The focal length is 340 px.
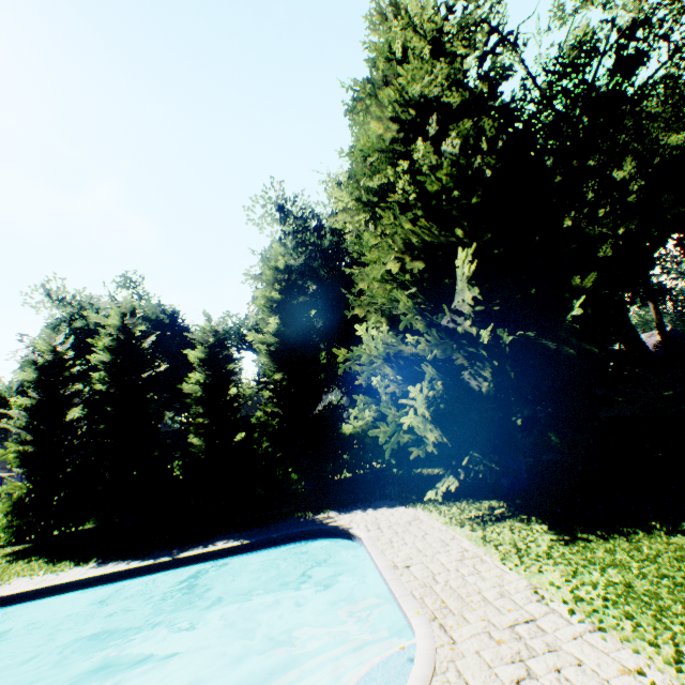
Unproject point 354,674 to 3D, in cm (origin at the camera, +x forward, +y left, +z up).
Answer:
(544, -20, -528)

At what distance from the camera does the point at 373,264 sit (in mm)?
17297

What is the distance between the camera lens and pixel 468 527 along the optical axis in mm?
10672

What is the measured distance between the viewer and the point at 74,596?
38.9 feet

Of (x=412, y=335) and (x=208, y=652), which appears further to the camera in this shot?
(x=412, y=335)

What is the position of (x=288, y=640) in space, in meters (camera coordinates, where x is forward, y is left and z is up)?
(9.97, 1.57, -8.68)

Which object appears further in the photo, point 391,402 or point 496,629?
point 391,402

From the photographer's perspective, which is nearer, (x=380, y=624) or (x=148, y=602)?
(x=380, y=624)

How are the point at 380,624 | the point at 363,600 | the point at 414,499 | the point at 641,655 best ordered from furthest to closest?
the point at 414,499 > the point at 363,600 > the point at 380,624 > the point at 641,655

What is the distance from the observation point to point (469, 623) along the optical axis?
606 cm

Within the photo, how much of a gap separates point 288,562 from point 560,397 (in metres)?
11.4

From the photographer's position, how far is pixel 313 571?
42.3ft

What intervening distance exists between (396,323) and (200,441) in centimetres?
1354

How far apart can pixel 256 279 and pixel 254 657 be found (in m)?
20.7

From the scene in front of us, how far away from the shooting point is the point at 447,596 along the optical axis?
7012 mm

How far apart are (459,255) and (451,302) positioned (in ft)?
12.3

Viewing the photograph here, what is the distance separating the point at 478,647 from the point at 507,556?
3.34 metres

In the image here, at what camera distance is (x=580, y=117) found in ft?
41.9

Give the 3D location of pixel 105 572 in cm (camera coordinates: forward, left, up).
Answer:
(1216, 841, -815)

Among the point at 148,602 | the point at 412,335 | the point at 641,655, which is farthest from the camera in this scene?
the point at 412,335

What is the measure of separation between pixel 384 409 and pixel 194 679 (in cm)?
949

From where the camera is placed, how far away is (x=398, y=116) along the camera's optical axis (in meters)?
15.0

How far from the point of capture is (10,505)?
17984 mm
